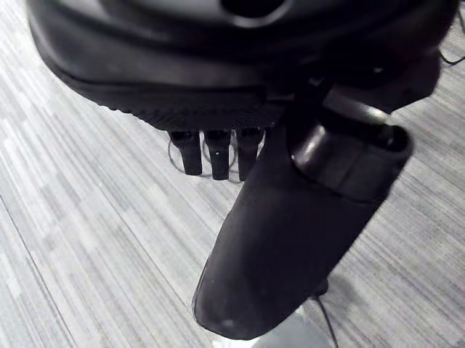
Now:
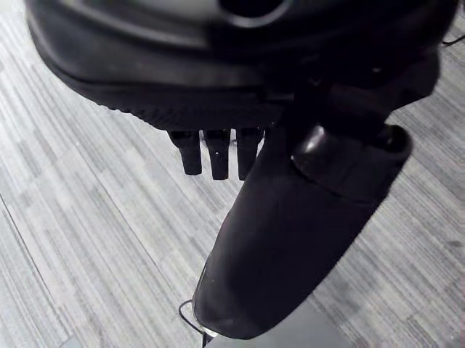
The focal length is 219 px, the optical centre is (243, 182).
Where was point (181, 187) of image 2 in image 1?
[205, 220]
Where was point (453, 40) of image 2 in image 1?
[456, 60]
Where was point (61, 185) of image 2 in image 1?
[85, 227]
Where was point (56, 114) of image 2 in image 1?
[79, 158]
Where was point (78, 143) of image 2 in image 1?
[101, 184]
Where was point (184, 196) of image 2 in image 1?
[209, 230]
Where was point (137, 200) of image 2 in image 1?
[162, 237]
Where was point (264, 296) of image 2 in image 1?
on the gripper
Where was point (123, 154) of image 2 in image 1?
[145, 191]
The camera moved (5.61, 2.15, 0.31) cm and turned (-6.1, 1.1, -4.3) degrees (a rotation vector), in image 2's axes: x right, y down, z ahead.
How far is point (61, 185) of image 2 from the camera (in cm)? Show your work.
Match in image 1: (85, 227)
Lens distortion: small
Corrected for the turn = (85, 227) rotated by (6.1, -1.1, 4.3) degrees = (79, 192)
Shift in x = 79 - 61 = 18 px
Pixels from centre = 79 - 243 = -164 px
Depth = (focal length × move right - pixels from centre × move ahead) / shift = (219 × 5.61 - (-164) × 0.31) / 18 = (1228.59 - (-50.84)) / 18 = 1279.43 / 18 = 71.1 cm
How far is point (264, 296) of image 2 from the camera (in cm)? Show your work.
Match in image 1: it moves with the camera, so can't triangulate
Depth ≈ 8.5 cm
